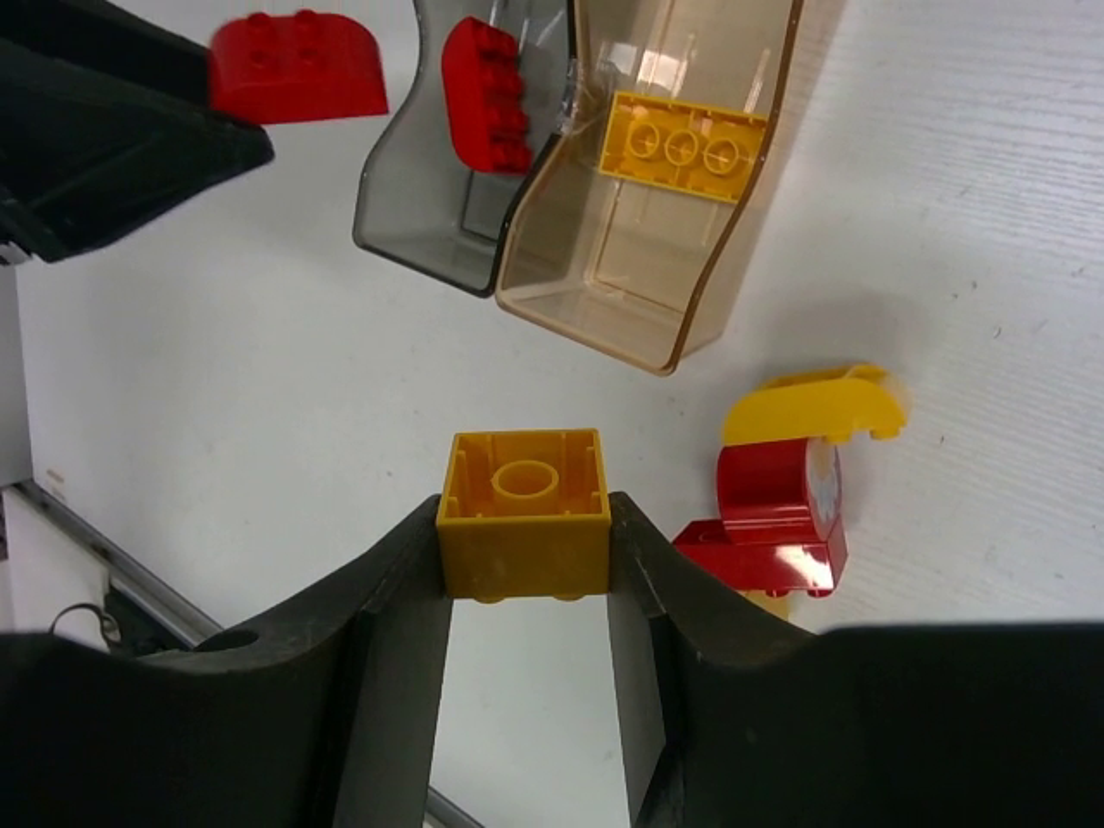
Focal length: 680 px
the yellow lego at (523, 516) span across - 32 mm
